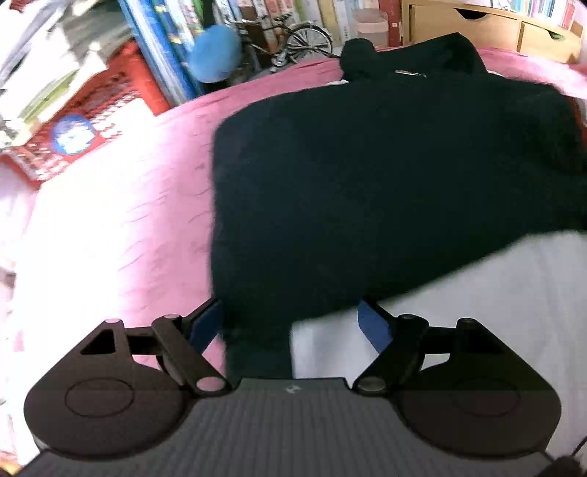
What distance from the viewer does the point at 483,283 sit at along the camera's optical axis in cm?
14.3

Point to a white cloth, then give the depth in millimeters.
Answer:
[458, 293], 145 millimeters

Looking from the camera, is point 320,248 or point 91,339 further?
point 320,248

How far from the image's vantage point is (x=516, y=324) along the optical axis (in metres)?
0.125

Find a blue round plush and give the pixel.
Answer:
(217, 62)

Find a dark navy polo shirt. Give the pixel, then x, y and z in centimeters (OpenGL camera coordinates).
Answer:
(385, 157), at (7.1, 5.9, -19.3)

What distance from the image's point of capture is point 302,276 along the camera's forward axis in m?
0.165

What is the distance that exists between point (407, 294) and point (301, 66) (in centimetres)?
31.8

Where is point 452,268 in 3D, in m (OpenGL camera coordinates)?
(0.102, -0.020, -0.152)

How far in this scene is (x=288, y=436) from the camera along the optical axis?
1.70 inches

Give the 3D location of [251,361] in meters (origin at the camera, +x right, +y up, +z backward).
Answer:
(-0.025, -0.075, -0.151)

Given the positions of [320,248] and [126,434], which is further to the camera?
[320,248]

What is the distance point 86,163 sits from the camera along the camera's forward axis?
348 millimetres

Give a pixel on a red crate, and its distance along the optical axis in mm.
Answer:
[87, 121], 296 mm

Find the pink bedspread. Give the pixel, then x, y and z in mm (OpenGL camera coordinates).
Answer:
[121, 205], at (-199, 36, -273)

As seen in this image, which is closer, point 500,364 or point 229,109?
point 500,364

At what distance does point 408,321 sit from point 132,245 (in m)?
0.251

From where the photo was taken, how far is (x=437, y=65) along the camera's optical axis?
25.2 centimetres

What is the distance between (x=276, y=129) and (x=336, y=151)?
64 mm

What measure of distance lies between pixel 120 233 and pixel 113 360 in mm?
238

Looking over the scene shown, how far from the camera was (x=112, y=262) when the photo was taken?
236 mm

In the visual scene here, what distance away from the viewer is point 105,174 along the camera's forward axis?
0.316 meters

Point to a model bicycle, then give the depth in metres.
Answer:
(293,40), 0.307 metres
